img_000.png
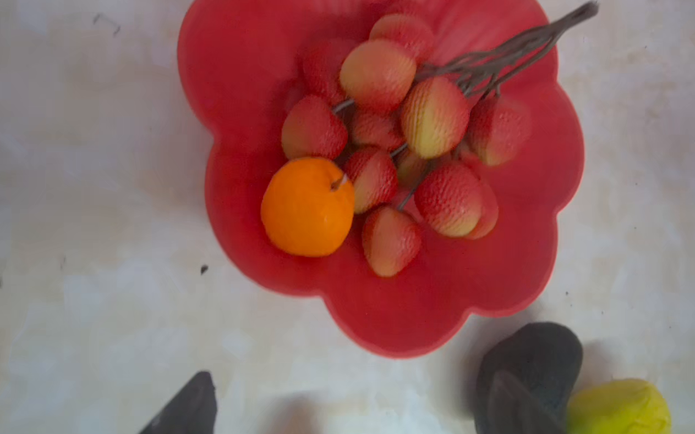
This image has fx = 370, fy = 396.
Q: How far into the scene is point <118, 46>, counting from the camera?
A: About 20.7 cm from the camera.
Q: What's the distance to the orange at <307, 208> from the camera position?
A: Estimated at 18.2 cm.
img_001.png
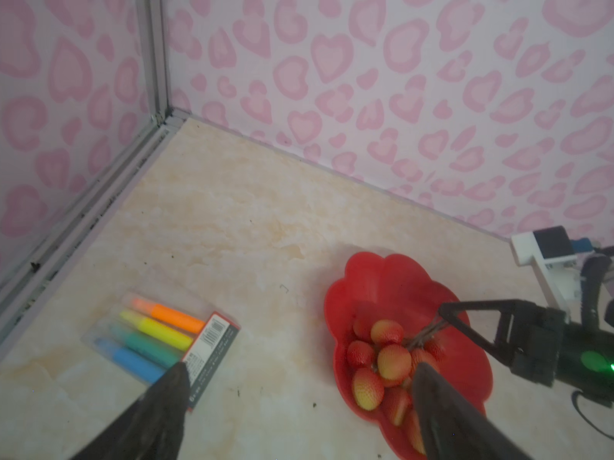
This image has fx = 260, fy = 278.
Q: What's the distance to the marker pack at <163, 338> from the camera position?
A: Approximately 28.6 cm.
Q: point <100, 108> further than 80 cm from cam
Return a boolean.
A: False
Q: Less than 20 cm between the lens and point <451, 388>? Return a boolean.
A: True
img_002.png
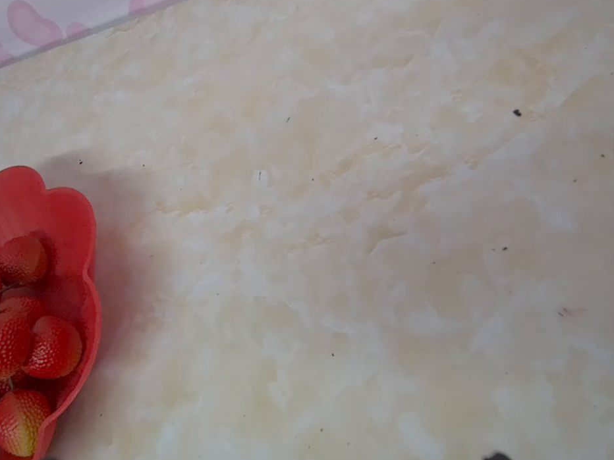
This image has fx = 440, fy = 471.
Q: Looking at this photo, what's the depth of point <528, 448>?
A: That's 22.0 cm.
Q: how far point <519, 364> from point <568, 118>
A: They're about 14.1 cm apart.
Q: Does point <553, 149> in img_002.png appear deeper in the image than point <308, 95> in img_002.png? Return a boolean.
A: False
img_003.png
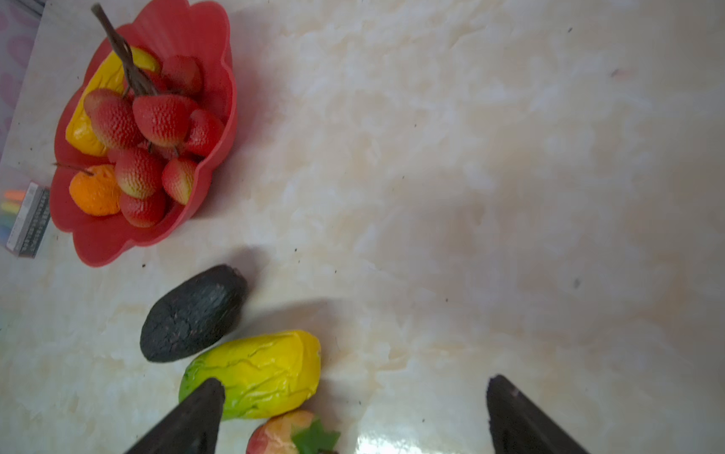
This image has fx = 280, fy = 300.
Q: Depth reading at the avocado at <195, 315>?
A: Close to 20.1 cm.
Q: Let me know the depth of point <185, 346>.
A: About 20.3 cm.
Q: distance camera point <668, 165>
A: It's roughly 16.3 cm from the lens.
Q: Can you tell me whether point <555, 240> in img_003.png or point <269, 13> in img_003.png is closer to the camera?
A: Point <555, 240> in img_003.png, by the look of it.
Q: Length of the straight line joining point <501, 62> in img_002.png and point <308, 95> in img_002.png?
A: approx 13.3 cm
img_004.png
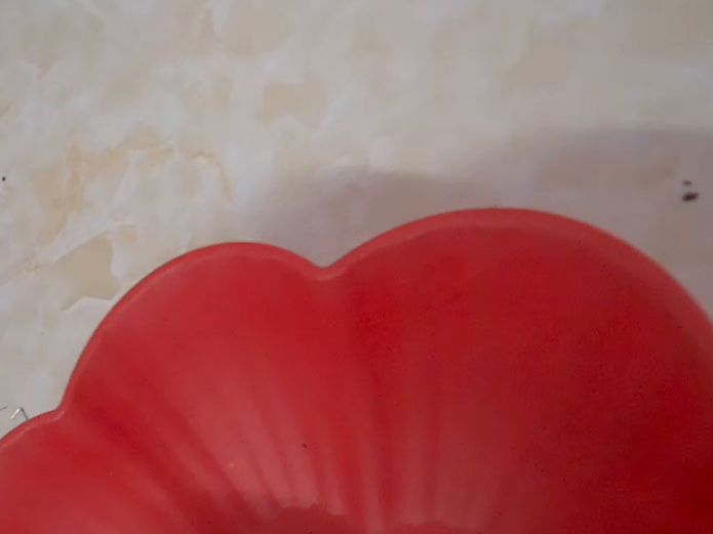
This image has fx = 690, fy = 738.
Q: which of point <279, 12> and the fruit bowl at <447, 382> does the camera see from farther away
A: Point <279, 12> is more distant.
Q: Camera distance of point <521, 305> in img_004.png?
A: Around 15.2 cm.
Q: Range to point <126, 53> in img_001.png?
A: Looks like 41.0 cm.
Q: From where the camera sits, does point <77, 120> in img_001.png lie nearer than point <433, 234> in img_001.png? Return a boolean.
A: True
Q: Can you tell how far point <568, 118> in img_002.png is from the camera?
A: About 27.8 cm.
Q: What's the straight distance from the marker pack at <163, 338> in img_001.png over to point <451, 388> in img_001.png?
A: It comes to 30.1 cm.
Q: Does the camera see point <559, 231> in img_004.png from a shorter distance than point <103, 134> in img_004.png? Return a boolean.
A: True
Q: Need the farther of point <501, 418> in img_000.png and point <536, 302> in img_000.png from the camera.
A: It would be point <536, 302> in img_000.png.
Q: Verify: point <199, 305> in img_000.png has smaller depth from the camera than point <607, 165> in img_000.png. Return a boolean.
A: True
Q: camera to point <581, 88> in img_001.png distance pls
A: Roughly 44.6 cm from the viewpoint.
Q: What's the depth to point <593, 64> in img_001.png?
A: I'd say 42.2 cm.
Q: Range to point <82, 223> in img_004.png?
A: The camera is 28.4 cm from point <82, 223> in img_004.png.
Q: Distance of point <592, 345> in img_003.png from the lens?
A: Approximately 15.9 cm.
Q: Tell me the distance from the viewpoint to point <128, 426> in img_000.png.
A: About 19.8 cm from the camera.
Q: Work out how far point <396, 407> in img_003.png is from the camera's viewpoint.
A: About 18.4 cm from the camera.
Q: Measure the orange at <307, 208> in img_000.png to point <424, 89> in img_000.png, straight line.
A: approx 8.3 cm
